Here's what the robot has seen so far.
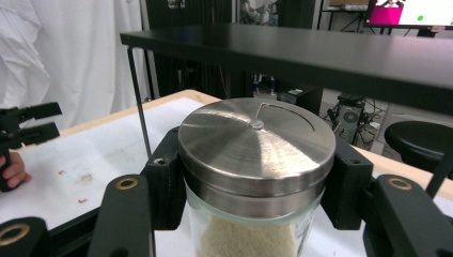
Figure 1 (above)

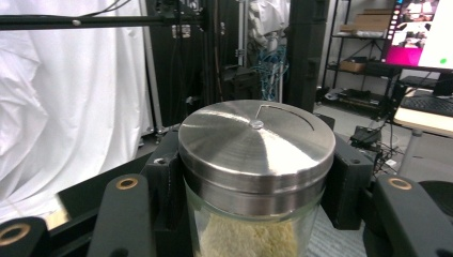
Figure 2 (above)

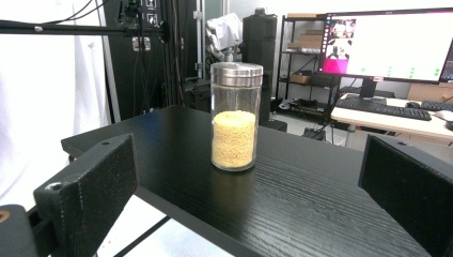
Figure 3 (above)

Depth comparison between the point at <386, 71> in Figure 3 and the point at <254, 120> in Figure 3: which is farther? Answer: The point at <386, 71> in Figure 3
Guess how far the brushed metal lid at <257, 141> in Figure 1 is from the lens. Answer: ~7.6 cm
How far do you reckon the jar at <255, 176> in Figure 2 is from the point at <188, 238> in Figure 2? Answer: ~14.4 cm
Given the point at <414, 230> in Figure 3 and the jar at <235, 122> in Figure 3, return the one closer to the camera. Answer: The point at <414, 230> in Figure 3
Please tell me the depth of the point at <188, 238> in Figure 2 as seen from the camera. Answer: ~18.1 cm
